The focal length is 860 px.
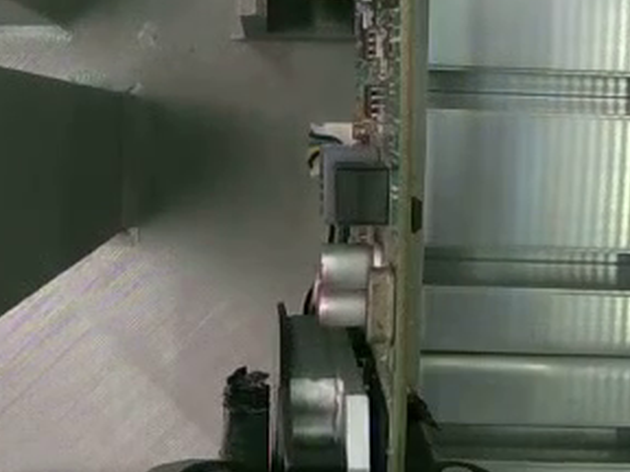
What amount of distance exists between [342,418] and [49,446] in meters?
0.100

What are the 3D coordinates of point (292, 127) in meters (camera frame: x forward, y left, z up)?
(0.186, 0.005, 0.024)

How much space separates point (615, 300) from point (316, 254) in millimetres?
69

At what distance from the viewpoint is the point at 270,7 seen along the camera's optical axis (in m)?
0.160

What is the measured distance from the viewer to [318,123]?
186mm

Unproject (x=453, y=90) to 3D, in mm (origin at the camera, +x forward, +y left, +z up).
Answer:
(191, -31, 33)

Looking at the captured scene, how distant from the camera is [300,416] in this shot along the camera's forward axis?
11.9cm

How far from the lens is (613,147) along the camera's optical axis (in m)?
0.194

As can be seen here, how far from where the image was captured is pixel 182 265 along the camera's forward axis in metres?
0.189

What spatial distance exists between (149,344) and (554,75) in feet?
0.353

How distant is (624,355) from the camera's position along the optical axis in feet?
0.658

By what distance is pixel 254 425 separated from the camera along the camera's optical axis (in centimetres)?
13.4

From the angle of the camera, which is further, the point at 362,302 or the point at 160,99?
the point at 160,99

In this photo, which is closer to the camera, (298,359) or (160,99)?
(298,359)

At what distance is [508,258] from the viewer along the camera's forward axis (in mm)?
197

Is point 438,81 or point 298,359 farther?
point 438,81

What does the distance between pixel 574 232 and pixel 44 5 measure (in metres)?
0.124
